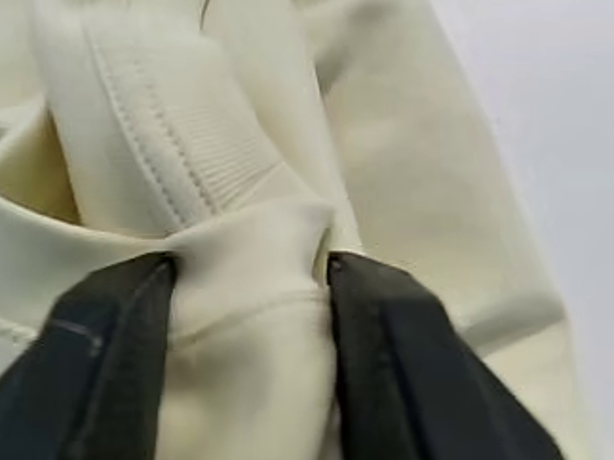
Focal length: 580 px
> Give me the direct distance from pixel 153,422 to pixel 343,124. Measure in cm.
7.8 centimeters
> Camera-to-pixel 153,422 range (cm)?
7.9 centimeters
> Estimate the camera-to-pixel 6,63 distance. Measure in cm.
13.3 centimeters
